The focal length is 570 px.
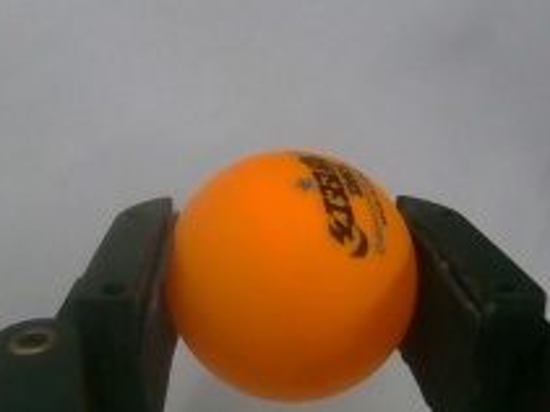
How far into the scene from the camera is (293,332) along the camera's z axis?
0.067 meters

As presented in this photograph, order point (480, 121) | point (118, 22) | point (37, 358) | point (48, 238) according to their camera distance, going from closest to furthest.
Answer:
point (37, 358) < point (48, 238) < point (118, 22) < point (480, 121)

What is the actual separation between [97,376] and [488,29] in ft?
0.930

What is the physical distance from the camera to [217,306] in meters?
0.070

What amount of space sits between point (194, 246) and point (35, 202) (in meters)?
0.114

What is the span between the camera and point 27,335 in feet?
0.217

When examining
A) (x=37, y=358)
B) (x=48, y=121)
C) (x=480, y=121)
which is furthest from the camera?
(x=480, y=121)

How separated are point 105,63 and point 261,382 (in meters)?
0.166

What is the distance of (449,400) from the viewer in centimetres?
7.5

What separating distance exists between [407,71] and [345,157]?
2.60 inches

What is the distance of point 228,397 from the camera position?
15.6 cm

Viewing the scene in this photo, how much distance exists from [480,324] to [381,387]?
113mm

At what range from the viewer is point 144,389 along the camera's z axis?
71 mm

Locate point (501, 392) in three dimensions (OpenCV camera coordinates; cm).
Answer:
(2.8, 2.3, 7.2)

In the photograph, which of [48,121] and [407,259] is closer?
[407,259]

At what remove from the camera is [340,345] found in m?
0.068

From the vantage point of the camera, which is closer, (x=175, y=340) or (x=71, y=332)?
(x=71, y=332)

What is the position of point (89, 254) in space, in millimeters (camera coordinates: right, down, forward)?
(-55, 14, 165)

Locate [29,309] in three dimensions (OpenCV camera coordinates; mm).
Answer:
(-68, 29, 151)

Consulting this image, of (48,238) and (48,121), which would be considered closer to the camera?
(48,238)

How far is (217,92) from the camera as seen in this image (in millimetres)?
216

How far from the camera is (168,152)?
0.194 meters

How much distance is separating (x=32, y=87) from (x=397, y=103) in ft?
0.480
